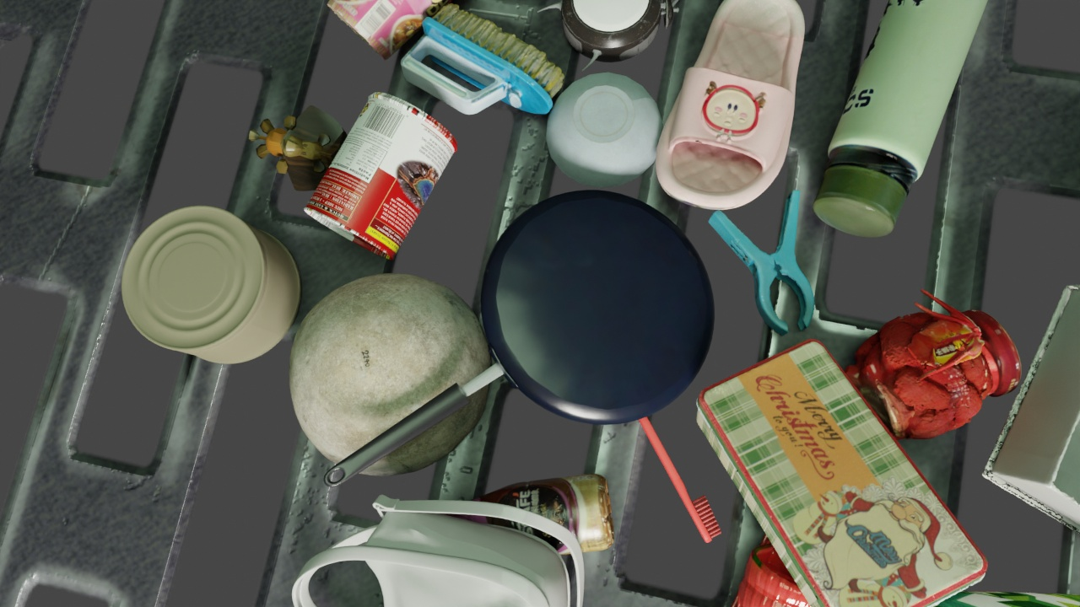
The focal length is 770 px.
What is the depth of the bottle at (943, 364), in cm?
59.3
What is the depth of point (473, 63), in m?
0.664
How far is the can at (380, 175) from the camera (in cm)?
66.9
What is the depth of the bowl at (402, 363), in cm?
64.3
